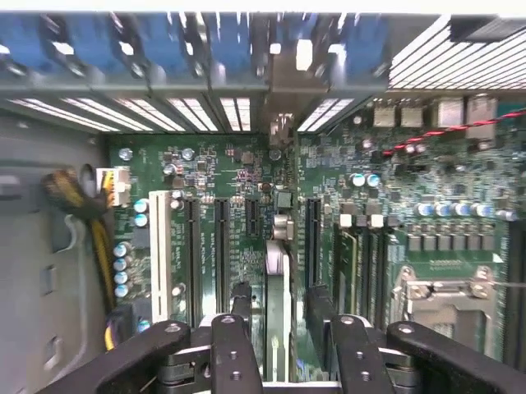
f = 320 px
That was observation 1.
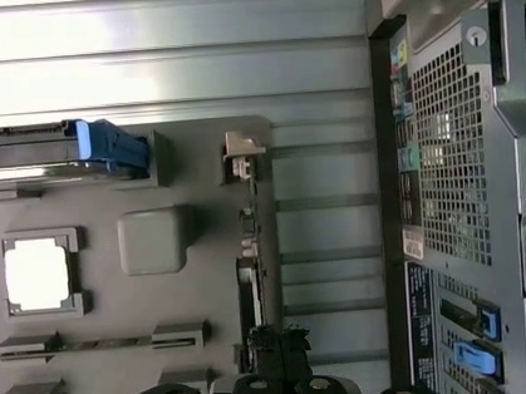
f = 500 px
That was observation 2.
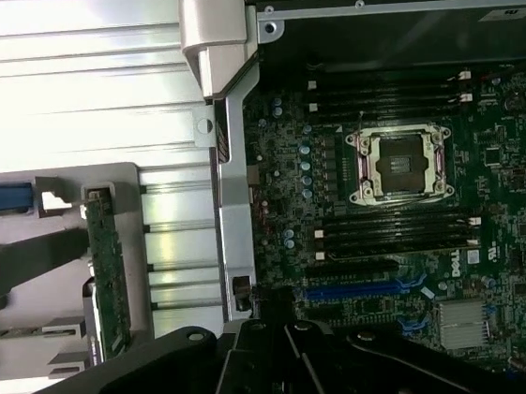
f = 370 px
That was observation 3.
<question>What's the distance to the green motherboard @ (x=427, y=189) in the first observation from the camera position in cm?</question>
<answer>about 22.3 centimetres</answer>
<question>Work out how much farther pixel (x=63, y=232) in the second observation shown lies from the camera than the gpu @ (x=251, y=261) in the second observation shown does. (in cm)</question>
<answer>about 5.4 centimetres</answer>
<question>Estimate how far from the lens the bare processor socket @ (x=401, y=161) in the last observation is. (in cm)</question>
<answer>about 35.5 centimetres</answer>
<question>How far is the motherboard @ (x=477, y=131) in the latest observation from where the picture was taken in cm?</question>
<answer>about 36.0 centimetres</answer>
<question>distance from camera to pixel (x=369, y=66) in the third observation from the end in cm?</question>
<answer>about 10.6 centimetres</answer>
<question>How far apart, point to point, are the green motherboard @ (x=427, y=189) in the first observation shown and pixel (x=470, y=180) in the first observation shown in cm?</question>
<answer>about 3.1 centimetres</answer>
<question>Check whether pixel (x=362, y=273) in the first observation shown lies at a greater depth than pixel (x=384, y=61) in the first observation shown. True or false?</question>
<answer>true</answer>
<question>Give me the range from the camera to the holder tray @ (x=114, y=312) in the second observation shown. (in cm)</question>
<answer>about 36.2 centimetres</answer>
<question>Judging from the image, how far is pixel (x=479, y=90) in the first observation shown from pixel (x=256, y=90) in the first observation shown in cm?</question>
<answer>about 14.8 centimetres</answer>
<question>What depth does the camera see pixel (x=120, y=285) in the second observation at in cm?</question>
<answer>about 36.2 centimetres</answer>
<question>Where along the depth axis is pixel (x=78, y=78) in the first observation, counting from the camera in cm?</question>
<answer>about 10.8 centimetres</answer>
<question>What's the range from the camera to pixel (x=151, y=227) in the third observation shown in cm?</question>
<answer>about 36.8 centimetres</answer>
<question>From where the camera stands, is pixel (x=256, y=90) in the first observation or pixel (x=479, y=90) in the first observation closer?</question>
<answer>pixel (x=256, y=90) in the first observation</answer>
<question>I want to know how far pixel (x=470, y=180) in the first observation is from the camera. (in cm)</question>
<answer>about 22.4 centimetres</answer>
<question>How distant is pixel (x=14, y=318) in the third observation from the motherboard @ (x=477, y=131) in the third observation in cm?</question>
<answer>about 49.2 centimetres</answer>
